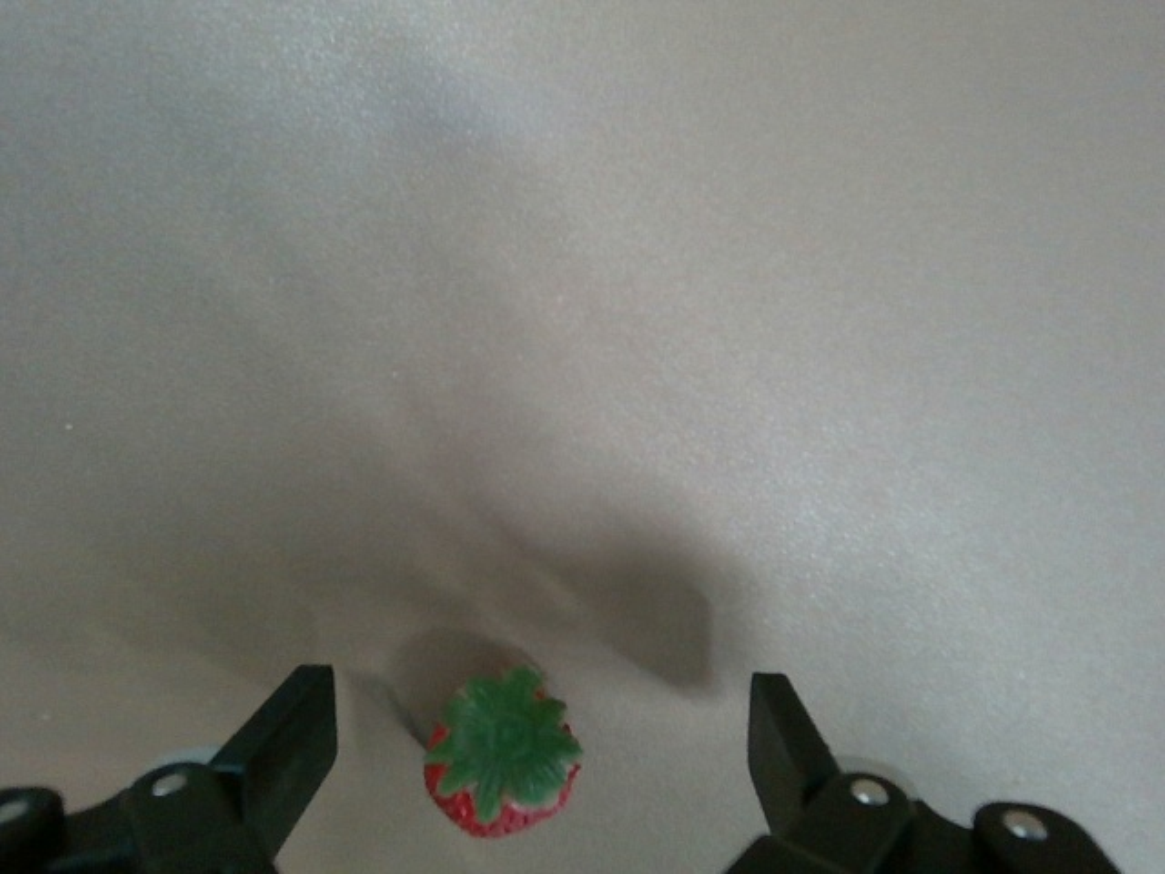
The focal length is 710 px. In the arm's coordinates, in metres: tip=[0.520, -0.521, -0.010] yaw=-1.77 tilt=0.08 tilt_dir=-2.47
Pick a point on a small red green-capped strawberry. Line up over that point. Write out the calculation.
Small red green-capped strawberry: pixel (503, 754)
Where the gripper would land: (543, 711)
Gap right in the image ≈ -0.008 m
Gap up in the image ≈ 0.003 m
Image right, in the arm's axes = (cos(yaw), sin(yaw)) = (cos(-1.77), sin(-1.77)) = (-0.198, -0.980)
Image up, in the arm's axes = (-sin(yaw), cos(yaw)) = (0.980, -0.198)
Move = gap right * image right + gap up * image up = -0.008 * (-0.198, -0.980) + 0.003 * (0.980, -0.198) = (0.005, 0.007) m
Target = tip + move = (0.520, -0.521) + (0.005, 0.007) = (0.525, -0.514) m
Distance to move = sqrt(0.005^2 + 0.007^2) = 0.009 m
Already lined up (within 0.02 m)? 0.009 < 0.02, so yes
